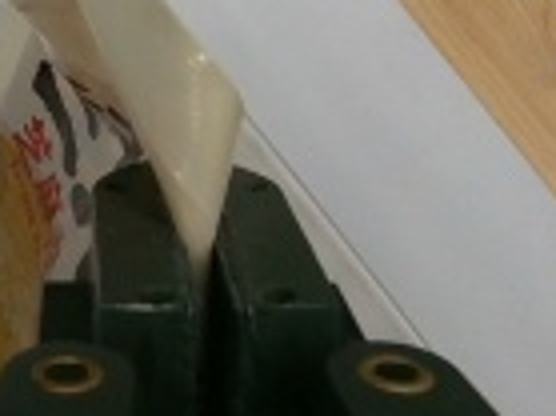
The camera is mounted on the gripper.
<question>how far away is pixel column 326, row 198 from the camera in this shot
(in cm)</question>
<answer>27.9 cm</answer>
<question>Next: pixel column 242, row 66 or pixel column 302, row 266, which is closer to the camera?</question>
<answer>pixel column 302, row 266</answer>
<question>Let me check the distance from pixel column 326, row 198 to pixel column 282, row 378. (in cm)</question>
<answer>20.1 cm</answer>
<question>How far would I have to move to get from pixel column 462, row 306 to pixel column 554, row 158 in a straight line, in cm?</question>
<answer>9.4 cm</answer>
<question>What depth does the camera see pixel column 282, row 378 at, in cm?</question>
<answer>7.9 cm</answer>
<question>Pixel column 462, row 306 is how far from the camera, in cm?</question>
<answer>28.9 cm</answer>
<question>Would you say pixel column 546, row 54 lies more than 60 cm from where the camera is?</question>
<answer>no</answer>
